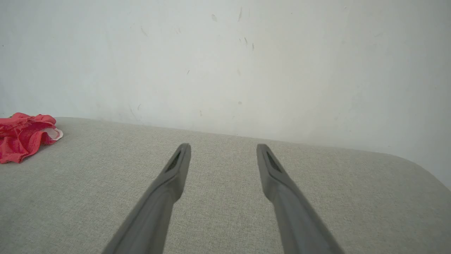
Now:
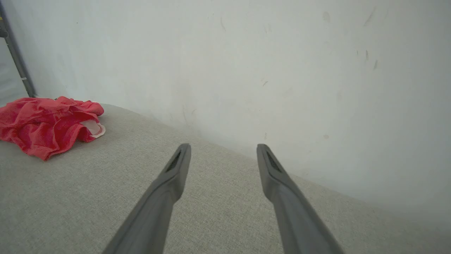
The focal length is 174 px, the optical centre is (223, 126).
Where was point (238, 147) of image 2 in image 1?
[184, 127]
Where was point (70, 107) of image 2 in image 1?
[28, 119]
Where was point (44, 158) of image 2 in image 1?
[18, 161]
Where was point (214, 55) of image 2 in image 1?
[144, 56]
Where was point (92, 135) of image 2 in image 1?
[52, 139]
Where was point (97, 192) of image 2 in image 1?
[71, 170]
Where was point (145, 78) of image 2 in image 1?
[88, 86]
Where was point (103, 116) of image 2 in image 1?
[56, 125]
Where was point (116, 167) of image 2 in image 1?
[81, 153]
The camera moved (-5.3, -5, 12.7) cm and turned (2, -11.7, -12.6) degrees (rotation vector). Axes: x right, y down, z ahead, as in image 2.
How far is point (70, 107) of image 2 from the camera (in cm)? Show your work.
In image 1: (28, 119)
Lens distortion: too large to triangulate
Depth by eye ≈ 30.4 cm
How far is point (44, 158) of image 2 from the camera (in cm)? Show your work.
In image 1: (18, 161)
Lens distortion: too large to triangulate
Depth by eye ≈ 25.4 cm
